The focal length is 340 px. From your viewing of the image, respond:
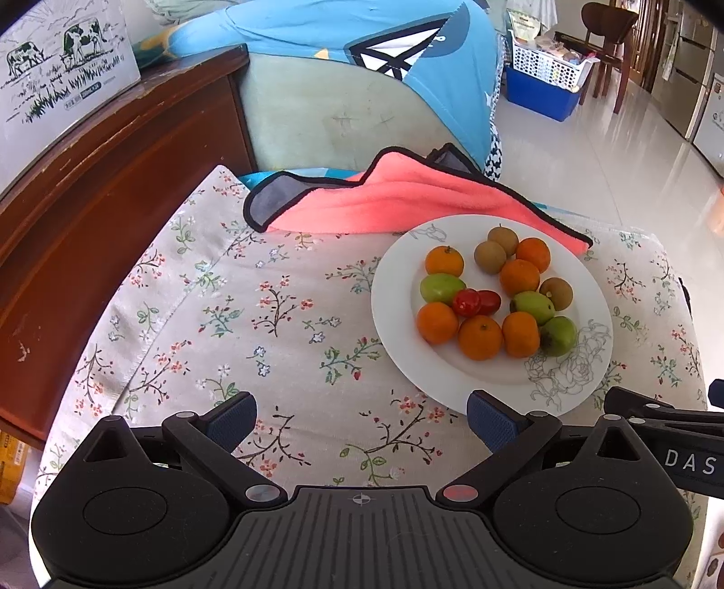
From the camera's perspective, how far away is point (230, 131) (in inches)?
14.36

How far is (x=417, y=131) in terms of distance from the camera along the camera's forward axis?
342 millimetres

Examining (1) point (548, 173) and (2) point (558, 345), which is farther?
(1) point (548, 173)

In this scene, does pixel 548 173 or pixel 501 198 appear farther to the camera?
pixel 548 173

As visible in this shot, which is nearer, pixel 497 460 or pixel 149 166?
pixel 497 460

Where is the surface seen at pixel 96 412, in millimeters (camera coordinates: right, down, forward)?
(-223, 82, 208)

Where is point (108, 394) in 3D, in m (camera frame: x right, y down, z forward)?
(-0.213, 0.068, 0.218)

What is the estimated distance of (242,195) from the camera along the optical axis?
36.5cm

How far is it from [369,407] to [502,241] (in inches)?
7.10

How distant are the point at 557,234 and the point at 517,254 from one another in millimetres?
72

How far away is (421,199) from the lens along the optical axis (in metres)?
0.316

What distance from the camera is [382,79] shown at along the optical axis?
30.3 cm

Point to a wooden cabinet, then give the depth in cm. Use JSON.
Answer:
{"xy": [91, 181], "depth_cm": 20.1}

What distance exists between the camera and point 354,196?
0.309 metres

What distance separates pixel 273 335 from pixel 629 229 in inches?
17.02

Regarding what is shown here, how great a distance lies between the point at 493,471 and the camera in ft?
0.214

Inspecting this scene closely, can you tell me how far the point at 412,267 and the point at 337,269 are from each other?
0.067 m

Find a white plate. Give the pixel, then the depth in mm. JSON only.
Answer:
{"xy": [398, 344], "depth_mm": 234}

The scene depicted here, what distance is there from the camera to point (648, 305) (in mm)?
256
